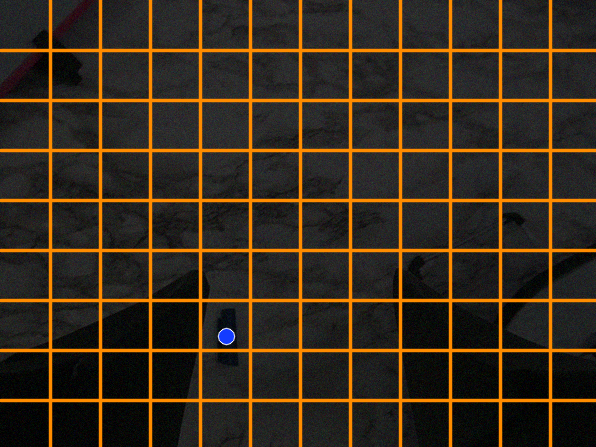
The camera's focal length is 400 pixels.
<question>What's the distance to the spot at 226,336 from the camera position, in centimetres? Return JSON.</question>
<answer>{"estimate_cm": 29.5}</answer>
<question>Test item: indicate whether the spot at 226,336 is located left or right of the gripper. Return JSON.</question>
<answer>{"estimate": "left"}</answer>
